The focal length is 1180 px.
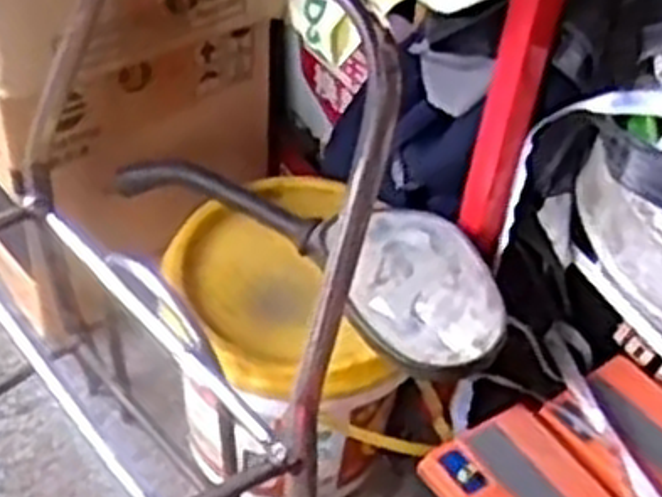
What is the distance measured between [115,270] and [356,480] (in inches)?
9.89

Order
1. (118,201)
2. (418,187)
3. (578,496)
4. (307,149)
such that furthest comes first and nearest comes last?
(307,149) → (118,201) → (418,187) → (578,496)

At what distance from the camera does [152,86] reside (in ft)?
2.600

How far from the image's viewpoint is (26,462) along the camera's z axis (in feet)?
2.748

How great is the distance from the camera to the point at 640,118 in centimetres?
66.4

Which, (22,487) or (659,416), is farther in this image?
(22,487)

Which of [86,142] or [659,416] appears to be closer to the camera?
[659,416]

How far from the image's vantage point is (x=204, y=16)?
0.756 metres

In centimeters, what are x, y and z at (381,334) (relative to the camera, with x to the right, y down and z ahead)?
(2.9, 5.0, 69.4)

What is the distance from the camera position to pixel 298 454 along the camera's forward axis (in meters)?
0.618

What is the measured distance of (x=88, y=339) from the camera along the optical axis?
2.752 ft

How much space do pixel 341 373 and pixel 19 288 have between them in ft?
1.014

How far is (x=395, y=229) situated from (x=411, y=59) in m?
0.107

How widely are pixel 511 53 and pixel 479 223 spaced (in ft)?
0.416

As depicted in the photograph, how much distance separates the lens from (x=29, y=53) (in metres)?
0.697

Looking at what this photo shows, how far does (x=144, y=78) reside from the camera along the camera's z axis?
780 millimetres

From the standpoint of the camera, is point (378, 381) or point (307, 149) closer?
point (378, 381)

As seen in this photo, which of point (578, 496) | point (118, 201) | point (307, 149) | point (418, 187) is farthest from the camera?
point (307, 149)

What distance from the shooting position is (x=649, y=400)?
28.27 inches

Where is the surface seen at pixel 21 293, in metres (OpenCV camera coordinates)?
(-0.239, 0.035, 0.900)

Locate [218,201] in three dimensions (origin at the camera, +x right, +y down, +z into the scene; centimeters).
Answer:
(-7.4, -3.1, 76.6)

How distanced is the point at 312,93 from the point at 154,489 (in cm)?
32.1

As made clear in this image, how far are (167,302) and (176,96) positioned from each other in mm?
194
